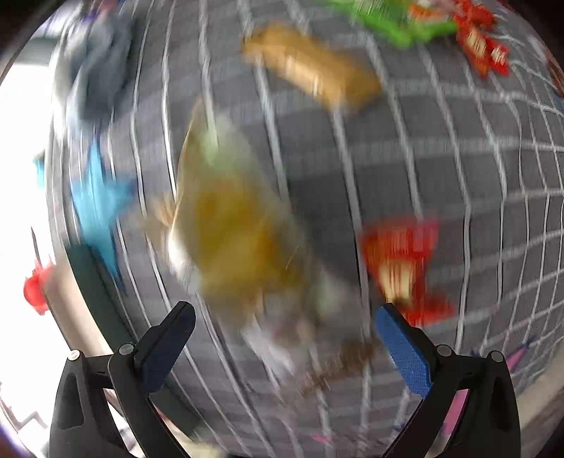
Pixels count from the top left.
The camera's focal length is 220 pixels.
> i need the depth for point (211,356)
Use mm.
It's about 190 mm away.
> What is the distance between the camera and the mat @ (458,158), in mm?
Approximately 114 mm.
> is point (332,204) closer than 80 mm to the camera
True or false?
false
